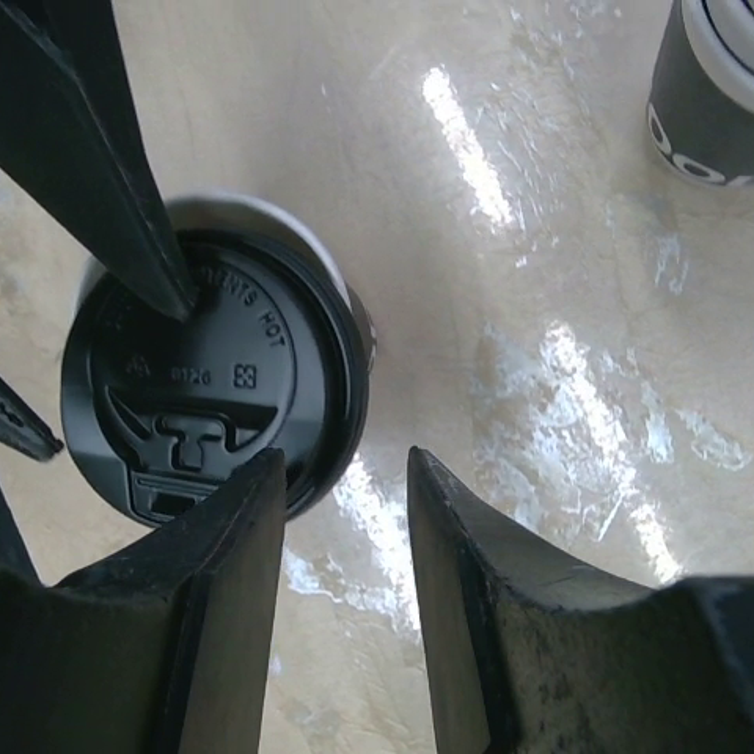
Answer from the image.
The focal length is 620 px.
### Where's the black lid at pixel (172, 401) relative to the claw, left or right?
left

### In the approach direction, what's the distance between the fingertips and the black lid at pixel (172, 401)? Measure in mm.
23

